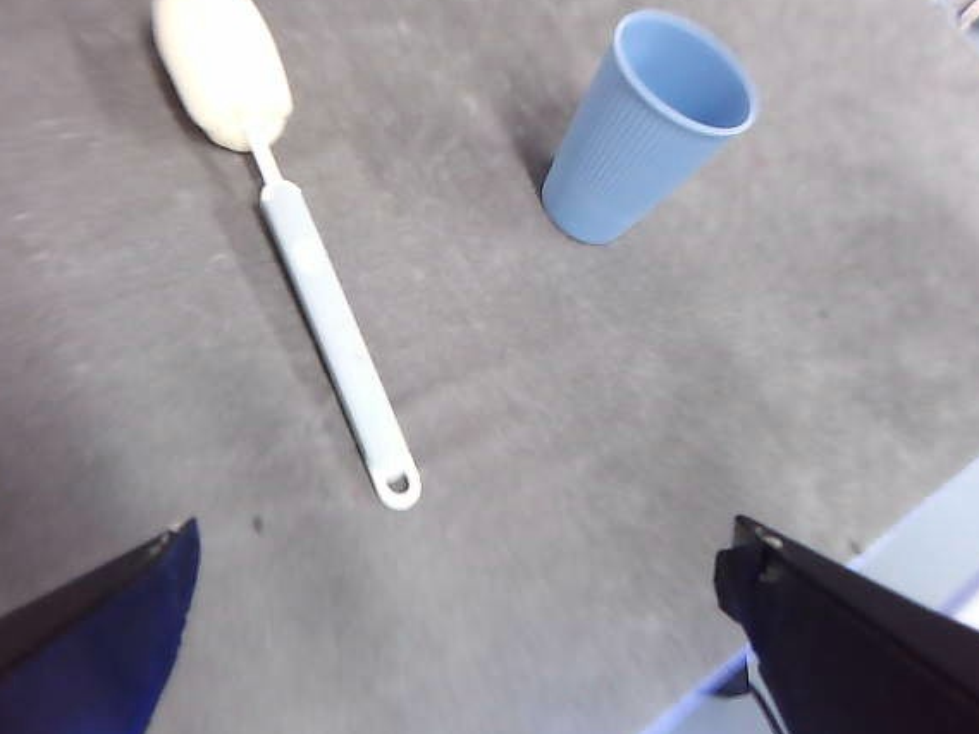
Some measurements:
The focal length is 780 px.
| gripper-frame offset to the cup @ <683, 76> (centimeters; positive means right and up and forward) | [11.9, 8.1, 35.8] |
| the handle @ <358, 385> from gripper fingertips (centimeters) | 23.1 |
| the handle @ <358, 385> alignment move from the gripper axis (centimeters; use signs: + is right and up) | [-4.9, -5.0] |
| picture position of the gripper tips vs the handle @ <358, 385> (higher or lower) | lower |
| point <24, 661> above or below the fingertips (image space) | below |
